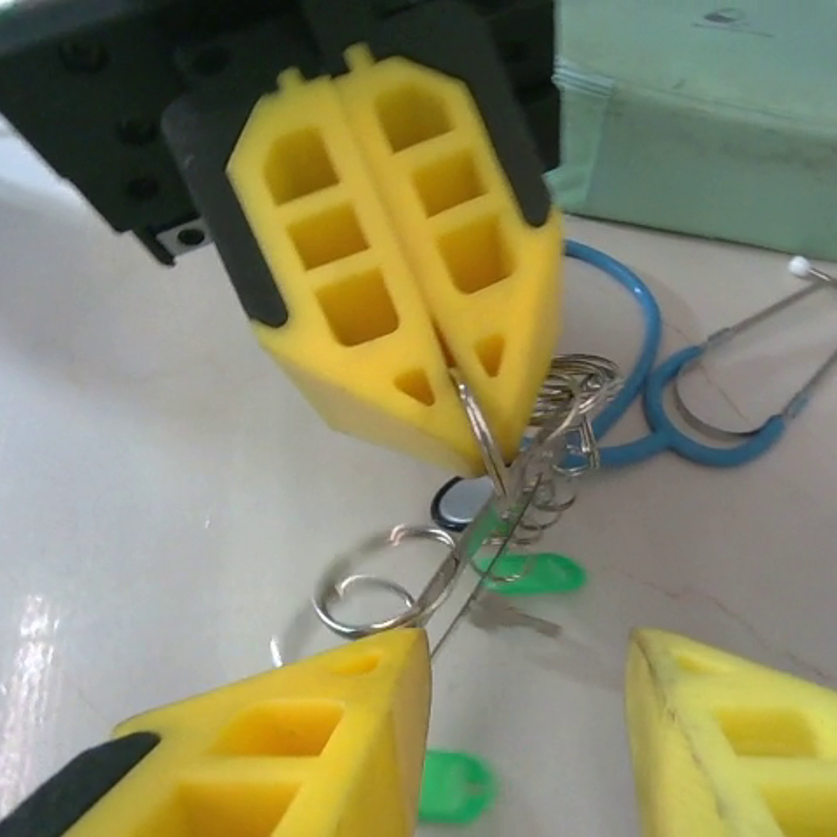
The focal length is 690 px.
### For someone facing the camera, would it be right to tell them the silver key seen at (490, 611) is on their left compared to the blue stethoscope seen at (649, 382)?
no

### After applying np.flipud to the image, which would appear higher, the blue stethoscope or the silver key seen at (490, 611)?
the silver key

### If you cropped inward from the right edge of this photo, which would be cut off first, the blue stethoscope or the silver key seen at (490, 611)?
the blue stethoscope

